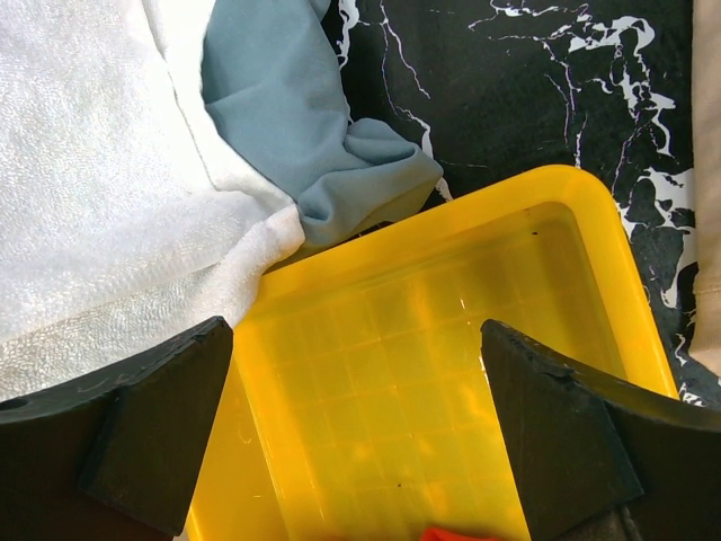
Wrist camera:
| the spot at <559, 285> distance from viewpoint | 0.200 meters. |
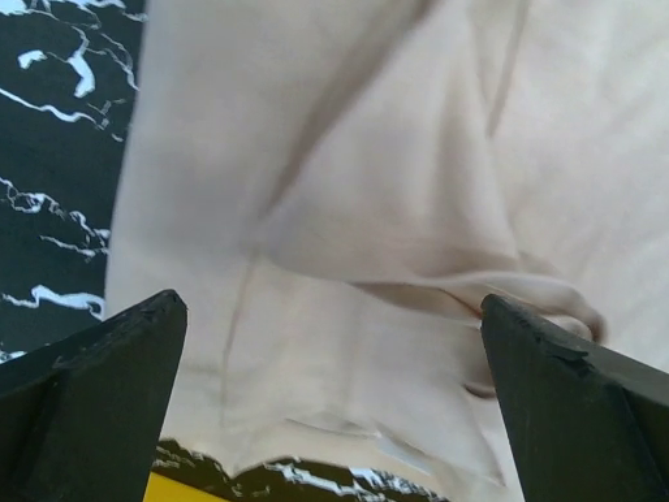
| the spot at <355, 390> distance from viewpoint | 0.225 meters. |
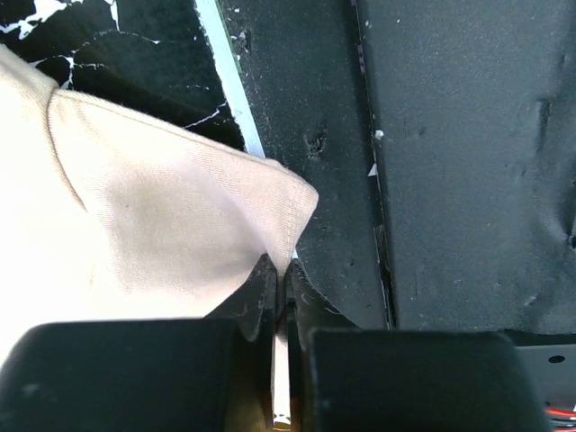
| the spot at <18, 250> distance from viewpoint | 0.153 meters. |
